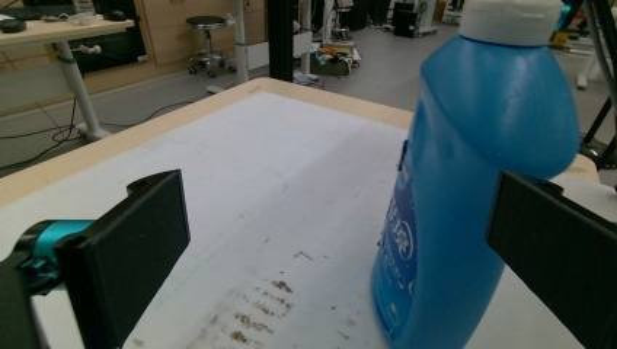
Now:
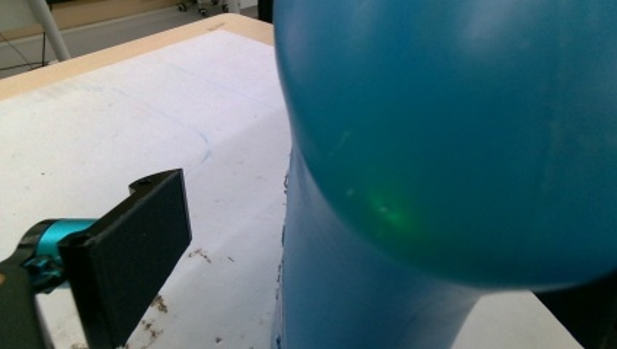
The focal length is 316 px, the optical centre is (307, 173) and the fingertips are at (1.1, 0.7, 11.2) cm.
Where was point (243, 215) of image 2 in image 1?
[326, 228]
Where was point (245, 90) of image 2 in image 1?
[299, 138]
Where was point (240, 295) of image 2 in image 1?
[340, 280]
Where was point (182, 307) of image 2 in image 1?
[301, 288]
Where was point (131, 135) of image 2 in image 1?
[222, 176]
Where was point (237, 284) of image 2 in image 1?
[336, 272]
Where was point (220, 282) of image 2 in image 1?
[323, 272]
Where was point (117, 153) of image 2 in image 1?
[216, 189]
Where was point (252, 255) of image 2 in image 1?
[341, 253]
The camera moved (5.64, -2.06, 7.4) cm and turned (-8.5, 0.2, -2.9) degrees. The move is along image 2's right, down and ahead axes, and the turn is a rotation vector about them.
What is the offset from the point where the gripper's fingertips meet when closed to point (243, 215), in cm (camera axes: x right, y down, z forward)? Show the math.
In image 1: (326, 228)
Lens distortion: small
Without the rotation = (326, 228) rotated by (8.5, -0.2, 2.9) degrees = (323, 181)
Disparity in x = 323 - 243 = 80 px
Pixels from centre = 323 - 307 = 16 px
Depth = (focal length × move right - pixels from centre × move ahead) / disparity = (316 × 5.64 - 16 × 7.4) / 80 = (1782.24 - 118.4) / 80 = 1663.84 / 80 = 20.8 cm
Right of the camera = (x - centre x) × depth / focal length = (243 - 307) × 20.8 / 316 = -4.2 cm
Down from the camera = (y - centre y) × depth / focal length = (215 - 173) × 20.8 / 316 = 2.8 cm
Offset = (right, down, depth) - fingertips = (-4.2, 2.8, 20.8) - (1.1, 0.7, 11.2) = (-5.3, 2.1, 9.6) cm
Between the fingers? no
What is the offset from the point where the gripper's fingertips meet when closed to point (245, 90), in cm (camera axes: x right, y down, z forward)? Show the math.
In image 1: (299, 138)
Lens distortion: small
Without the rotation = (299, 138) rotated by (8.5, -0.2, 2.9) degrees = (301, 89)
Disparity in x = 301 - 245 = 56 px
Pixels from centre = 301 - 307 = -6 px
Depth = (focal length × move right - pixels from centre × move ahead) / disparity = (316 × 5.64 - (-6) × 7.4) / 56 = (1782.24 - (-44.4)) / 56 = 1826.64 / 56 = 32.6 cm
Right of the camera = (x - centre x) × depth / focal length = (245 - 307) × 32.6 / 316 = -6.4 cm
Down from the camera = (y - centre y) × depth / focal length = (90 - 173) × 32.6 / 316 = -8.6 cm
Offset = (right, down, depth) - fingertips = (-6.4, -8.6, 32.6) - (1.1, 0.7, 11.2) = (-7.5, -9.3, 21.4) cm
Between the fingers? no
